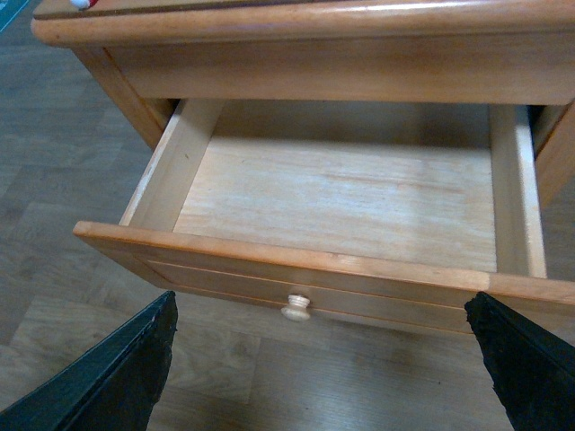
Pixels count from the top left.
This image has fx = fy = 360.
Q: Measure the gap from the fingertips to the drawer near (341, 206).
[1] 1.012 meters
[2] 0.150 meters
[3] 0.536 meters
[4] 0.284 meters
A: 4
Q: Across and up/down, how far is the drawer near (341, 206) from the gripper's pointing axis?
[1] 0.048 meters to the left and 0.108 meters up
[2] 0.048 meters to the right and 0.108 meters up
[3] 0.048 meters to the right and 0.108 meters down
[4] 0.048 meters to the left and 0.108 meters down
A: 3
